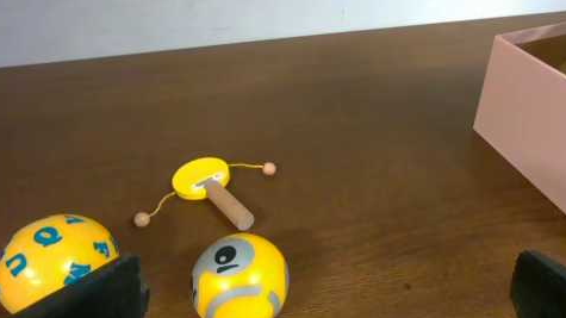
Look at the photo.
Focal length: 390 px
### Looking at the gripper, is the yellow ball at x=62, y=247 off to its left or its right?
Looks like left.

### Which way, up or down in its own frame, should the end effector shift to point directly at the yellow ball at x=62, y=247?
Move down.

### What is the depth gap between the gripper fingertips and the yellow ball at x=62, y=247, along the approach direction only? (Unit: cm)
Something like 10.1cm.

